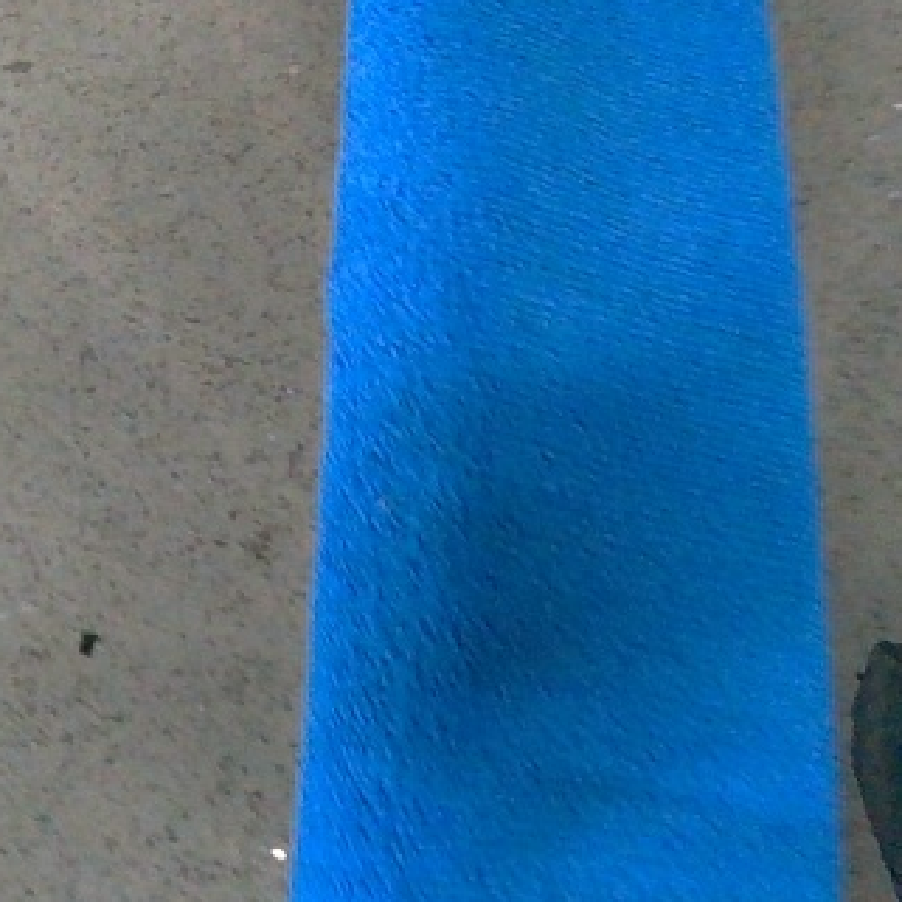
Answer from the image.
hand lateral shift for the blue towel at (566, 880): 3.3 centimeters right
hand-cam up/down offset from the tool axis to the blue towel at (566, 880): 7.1 centimeters down
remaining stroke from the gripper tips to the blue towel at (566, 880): 3.6 centimeters
